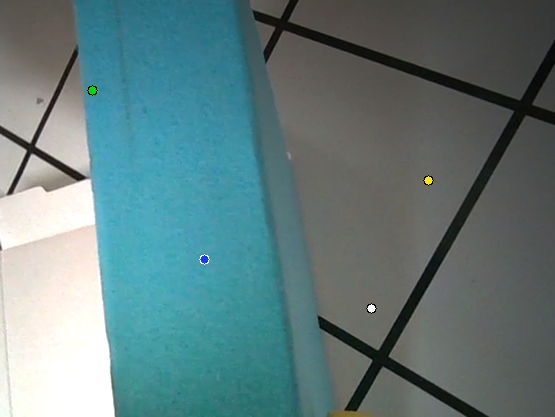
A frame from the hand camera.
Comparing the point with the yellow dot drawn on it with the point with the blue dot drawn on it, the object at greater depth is the point with the yellow dot drawn on it.
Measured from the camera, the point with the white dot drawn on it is 18.9 centimeters away.
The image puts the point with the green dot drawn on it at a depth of 7.3 centimeters.
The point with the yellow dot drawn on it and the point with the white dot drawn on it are 5.1 centimeters apart.
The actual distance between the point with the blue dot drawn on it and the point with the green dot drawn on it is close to 3.0 centimeters.
